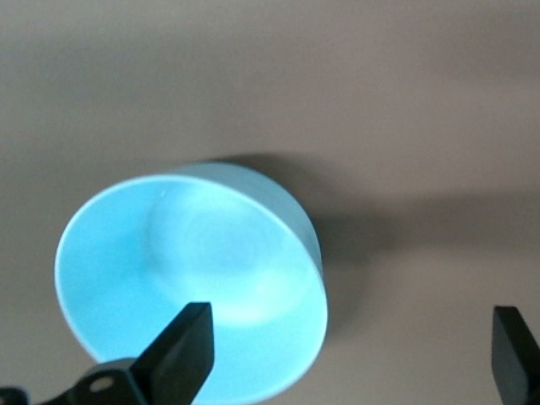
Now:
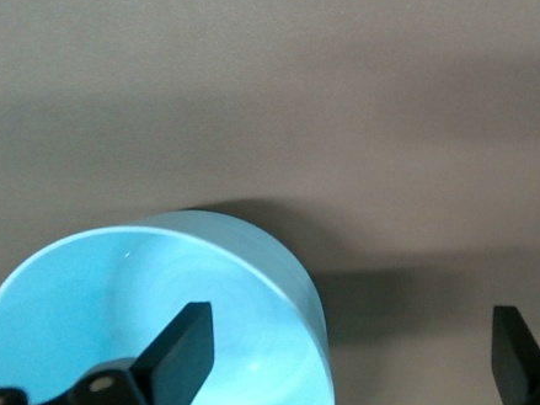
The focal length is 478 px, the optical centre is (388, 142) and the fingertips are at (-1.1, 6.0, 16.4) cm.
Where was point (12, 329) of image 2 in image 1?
[72, 266]
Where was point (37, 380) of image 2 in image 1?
[94, 299]
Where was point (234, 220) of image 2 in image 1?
[247, 171]
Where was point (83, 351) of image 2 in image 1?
[126, 275]
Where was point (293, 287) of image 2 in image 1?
[297, 226]
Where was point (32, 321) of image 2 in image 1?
[86, 258]
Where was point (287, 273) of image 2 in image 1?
[292, 215]
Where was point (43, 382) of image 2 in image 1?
[98, 300]
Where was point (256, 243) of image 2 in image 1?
[266, 189]
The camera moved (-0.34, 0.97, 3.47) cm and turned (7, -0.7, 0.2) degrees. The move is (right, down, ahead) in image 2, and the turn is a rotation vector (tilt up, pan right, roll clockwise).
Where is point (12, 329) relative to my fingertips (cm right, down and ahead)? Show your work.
Match in image 1: (72, 266)
Lens distortion: small
Without the rotation = (72, 266) rotated by (-7, 0.7, -0.2) degrees = (68, 331)
Shift in x = 68 - 12 = 56 px
Pixels from centre = 68 - 388 = -320 px
Depth = (focal length · move right - pixels from centre · move ahead) / shift = (478 · (-0.34) - (-320) · 3.47) / 56 = (-162.52 - (-1110.4)) / 56 = 947.88 / 56 = 16.9 cm
Right of the camera = (x - centre x) · depth / focal length = (12 - 388) · 16.9 / 478 = -13.3 cm
Down from the camera = (y - centre y) · depth / focal length = (329 - 142) · 16.9 / 478 = 6.6 cm
From the fingertips = (right, down, depth) - fingertips = (-13.3, 6.6, 16.9) - (-1.1, 6.0, 16.4) = (-12.2, 0.6, 0.5) cm
Would the fingertips close on that exact spot? no
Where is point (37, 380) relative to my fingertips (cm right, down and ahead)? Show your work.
Match in image 1: (94, 299)
Lens distortion: small
Without the rotation = (94, 299) rotated by (-7, 0.7, -0.2) degrees = (88, 366)
Shift in x = 88 - 37 = 51 px
Pixels from centre = 88 - 388 = -300 px
Depth = (focal length · move right - pixels from centre · move ahead) / shift = (478 · (-0.34) - (-300) · 3.47) / 51 = (-162.52 - (-1041)) / 51 = 878.48 / 51 = 17.2 cm
Right of the camera ≈ -12.8 cm
Down from the camera ≈ 8.7 cm
From the fingertips = (right, down, depth) - fingertips = (-12.8, 8.7, 17.2) - (-1.1, 6.0, 16.4) = (-11.7, 2.7, 0.8) cm
Would the fingertips close on that exact spot? no
